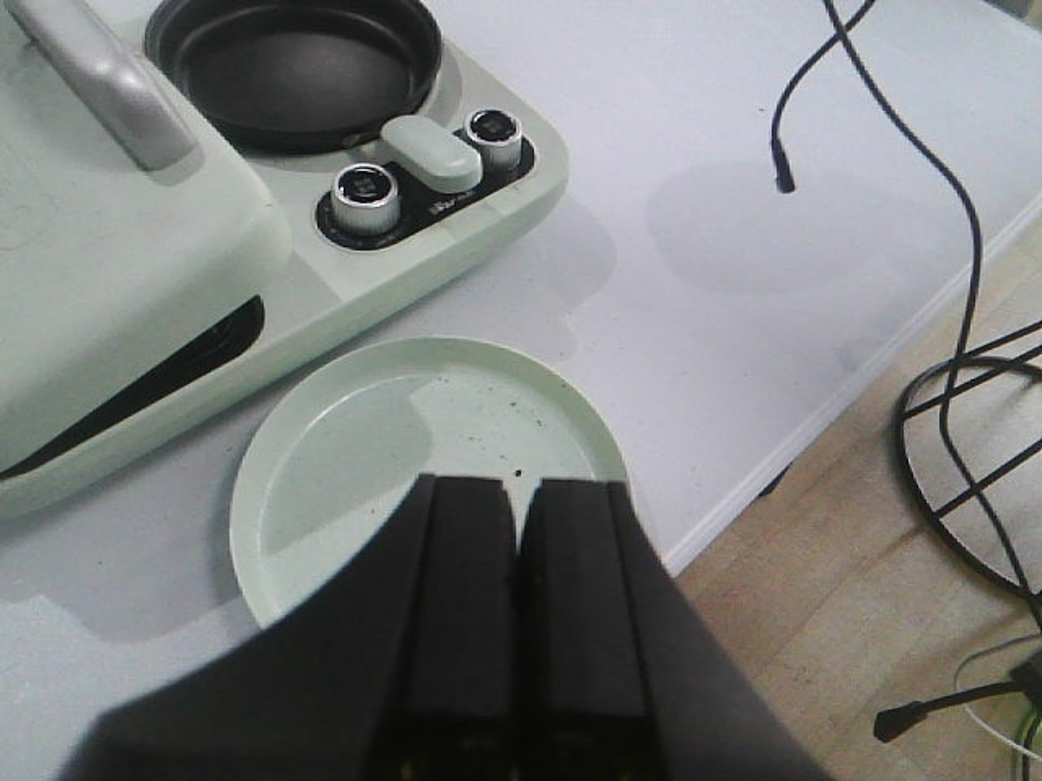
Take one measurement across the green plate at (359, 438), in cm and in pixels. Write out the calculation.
Physical size ≈ 17.8 cm
Opposite edges: (231, 514), (583, 396)
Size in the image = √((583 - 231)² + (514 - 396)²) = 371 px
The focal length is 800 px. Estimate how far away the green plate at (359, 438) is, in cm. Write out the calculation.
Distance from the camera = focal length · physical size / size in the image = 800 · 17.8 / 371 = 38.4 cm
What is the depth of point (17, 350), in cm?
28.8
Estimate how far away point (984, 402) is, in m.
1.476
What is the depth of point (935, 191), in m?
0.574
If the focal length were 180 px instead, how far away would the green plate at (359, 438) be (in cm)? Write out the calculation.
Distance from the camera = focal length · physical size / size in the image = 180 · 17.8 / 371 = 8.6 cm
